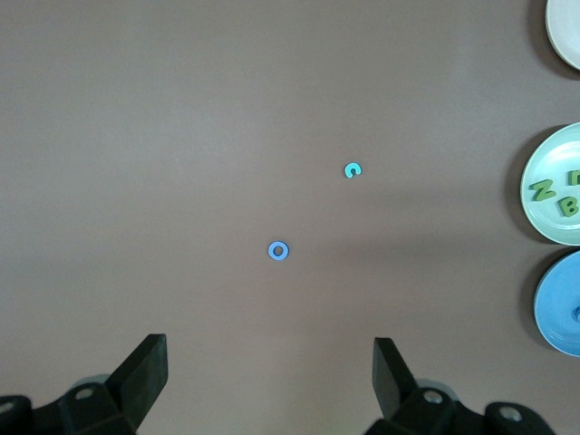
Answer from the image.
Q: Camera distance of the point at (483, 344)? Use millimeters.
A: 627
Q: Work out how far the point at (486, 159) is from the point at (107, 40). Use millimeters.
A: 642
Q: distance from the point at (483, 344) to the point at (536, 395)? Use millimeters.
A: 144
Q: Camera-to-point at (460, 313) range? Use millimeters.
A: 618
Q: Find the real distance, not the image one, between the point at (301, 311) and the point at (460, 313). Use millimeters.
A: 282
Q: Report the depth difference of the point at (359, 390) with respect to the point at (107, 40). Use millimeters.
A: 90
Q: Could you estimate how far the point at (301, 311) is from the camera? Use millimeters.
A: 622
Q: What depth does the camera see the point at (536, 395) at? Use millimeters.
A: 641
